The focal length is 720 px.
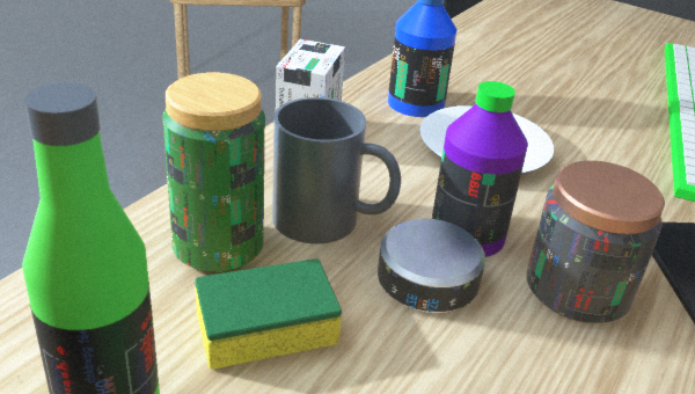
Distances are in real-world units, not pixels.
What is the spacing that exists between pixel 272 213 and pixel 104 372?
27.0 centimetres

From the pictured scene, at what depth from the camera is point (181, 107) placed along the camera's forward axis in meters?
0.511

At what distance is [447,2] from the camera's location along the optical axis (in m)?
2.039

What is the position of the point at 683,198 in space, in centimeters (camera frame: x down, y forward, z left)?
(0.2, 73.0, -34.6)

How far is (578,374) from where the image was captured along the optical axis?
525 millimetres

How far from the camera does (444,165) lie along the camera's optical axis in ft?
1.986

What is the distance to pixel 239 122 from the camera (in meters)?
0.518

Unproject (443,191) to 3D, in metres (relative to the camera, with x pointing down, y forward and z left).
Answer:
(-0.005, 0.614, -0.082)

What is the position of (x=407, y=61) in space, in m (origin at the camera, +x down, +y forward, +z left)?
(-0.151, 0.804, -0.067)

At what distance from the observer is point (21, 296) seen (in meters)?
0.555

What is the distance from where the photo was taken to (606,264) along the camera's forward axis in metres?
0.530

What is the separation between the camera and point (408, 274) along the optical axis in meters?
0.553

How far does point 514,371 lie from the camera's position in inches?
20.63
